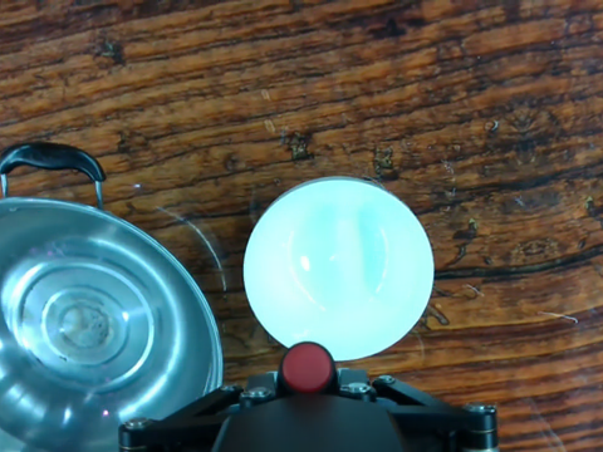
Calculate the distance from pixel (581, 353) to pixel (73, 127). (Unit: centimeters) Answer: I get 50.7cm.
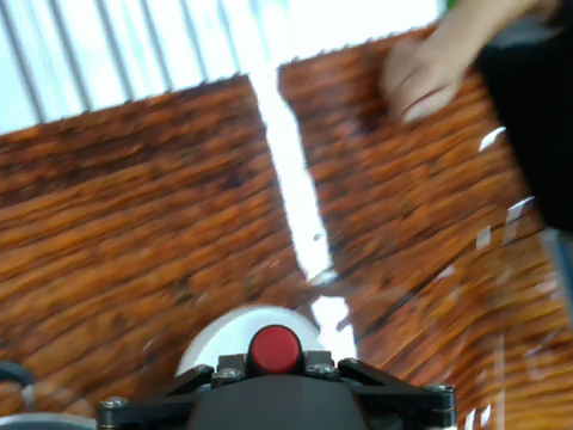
Calculate the distance from pixel (57, 274) to pixel (524, 298). (Unit: centimeters) Answer: I get 61.3cm.
